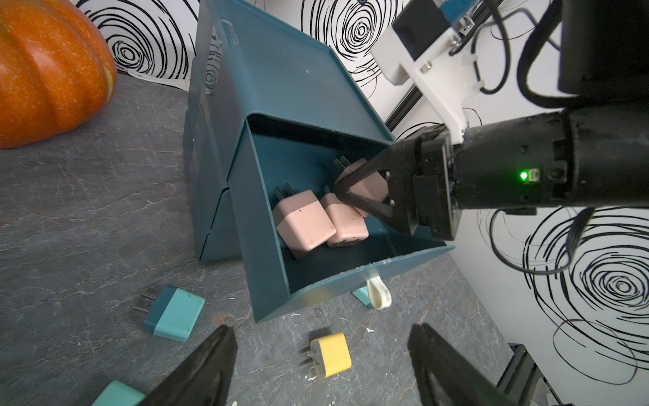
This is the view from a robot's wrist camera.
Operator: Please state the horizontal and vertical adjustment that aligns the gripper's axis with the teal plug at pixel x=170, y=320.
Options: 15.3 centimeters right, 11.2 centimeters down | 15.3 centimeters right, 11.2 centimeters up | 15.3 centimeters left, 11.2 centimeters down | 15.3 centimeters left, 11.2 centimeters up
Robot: 15.3 centimeters left, 11.2 centimeters down
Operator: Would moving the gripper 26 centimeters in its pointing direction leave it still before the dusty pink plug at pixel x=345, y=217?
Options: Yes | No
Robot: No
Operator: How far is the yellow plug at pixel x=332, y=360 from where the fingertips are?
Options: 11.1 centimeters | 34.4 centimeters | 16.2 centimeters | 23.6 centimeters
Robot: 23.6 centimeters
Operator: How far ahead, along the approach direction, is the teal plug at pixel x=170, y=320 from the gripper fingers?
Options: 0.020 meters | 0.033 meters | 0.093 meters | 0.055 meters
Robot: 0.093 meters
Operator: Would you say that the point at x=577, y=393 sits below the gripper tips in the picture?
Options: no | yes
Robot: yes
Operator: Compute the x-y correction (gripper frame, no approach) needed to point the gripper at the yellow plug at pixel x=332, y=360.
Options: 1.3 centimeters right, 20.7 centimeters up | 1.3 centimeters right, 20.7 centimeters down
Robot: 1.3 centimeters right, 20.7 centimeters down
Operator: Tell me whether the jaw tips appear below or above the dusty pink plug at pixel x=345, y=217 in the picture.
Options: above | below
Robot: below
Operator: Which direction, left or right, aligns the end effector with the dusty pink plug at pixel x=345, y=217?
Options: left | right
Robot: right
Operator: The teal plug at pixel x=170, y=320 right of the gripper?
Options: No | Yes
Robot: No
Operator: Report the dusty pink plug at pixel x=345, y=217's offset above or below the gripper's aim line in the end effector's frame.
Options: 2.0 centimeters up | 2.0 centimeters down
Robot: 2.0 centimeters down
